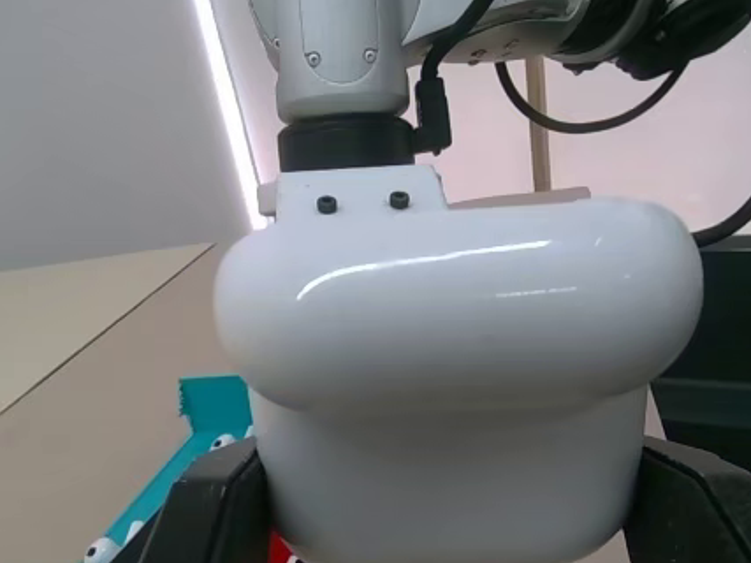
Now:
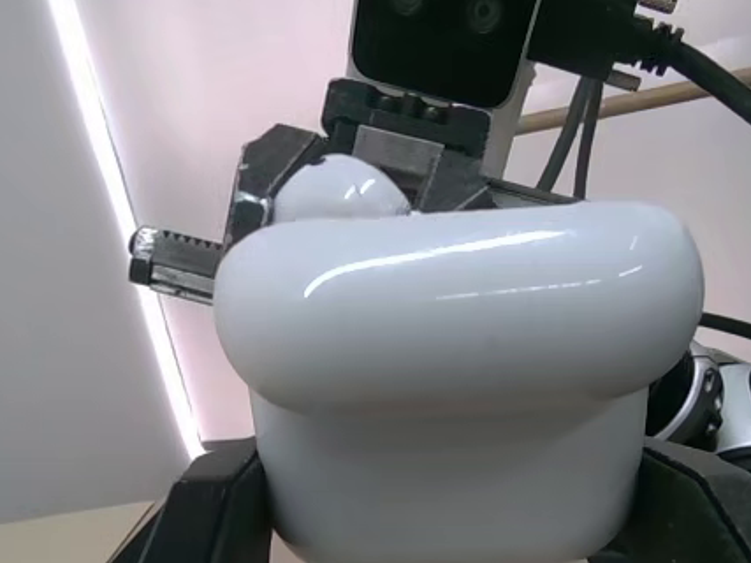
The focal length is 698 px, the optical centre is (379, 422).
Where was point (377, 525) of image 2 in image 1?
moved
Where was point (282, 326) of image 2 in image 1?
moved
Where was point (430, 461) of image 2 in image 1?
moved
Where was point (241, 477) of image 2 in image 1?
on the gripper
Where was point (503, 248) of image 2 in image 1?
moved
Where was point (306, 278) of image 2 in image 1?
moved
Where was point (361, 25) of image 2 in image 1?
out of view
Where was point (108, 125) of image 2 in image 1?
out of view
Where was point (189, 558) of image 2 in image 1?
on the gripper
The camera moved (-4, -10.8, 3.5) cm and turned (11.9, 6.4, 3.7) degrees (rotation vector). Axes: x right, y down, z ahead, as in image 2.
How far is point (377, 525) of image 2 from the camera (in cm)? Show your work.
Same point in image 1: it moved, so can't triangulate
Depth by eye: about 9.1 cm
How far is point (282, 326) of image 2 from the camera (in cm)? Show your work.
Same point in image 1: it moved, so can't triangulate
Depth by eye: about 7.0 cm
